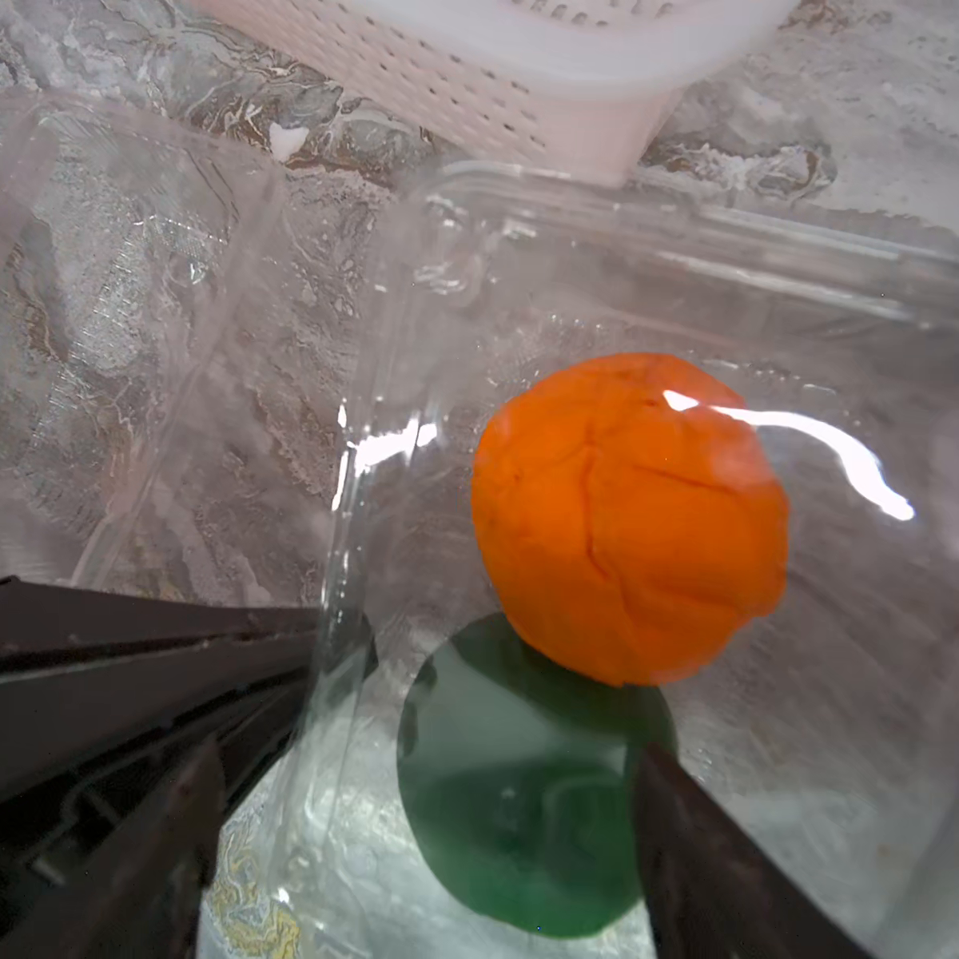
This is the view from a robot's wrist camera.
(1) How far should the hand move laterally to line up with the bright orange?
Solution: 41 millimetres to the right
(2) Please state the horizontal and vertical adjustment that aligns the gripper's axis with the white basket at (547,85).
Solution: 26 millimetres to the right / 105 millimetres up
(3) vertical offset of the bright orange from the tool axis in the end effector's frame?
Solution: 35 millimetres up
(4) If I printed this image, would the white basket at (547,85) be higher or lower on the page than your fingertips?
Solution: higher
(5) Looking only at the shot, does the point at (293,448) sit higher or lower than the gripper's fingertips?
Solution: higher
